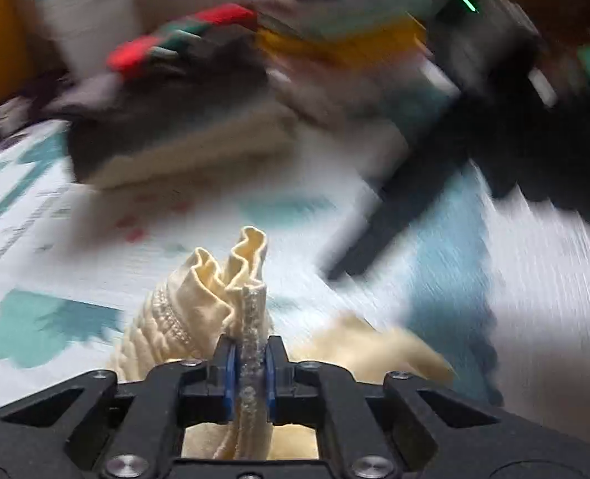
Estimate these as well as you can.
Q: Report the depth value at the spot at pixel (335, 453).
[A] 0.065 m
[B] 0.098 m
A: [A]
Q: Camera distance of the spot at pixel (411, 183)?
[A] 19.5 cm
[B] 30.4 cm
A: [A]
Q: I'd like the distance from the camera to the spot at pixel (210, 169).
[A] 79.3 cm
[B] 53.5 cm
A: [B]
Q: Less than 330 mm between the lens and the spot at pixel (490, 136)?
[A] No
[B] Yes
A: [B]
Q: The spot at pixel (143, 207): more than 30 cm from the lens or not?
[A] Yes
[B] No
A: [A]
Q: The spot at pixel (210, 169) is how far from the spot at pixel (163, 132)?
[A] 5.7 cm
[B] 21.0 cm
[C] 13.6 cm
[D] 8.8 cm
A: [D]
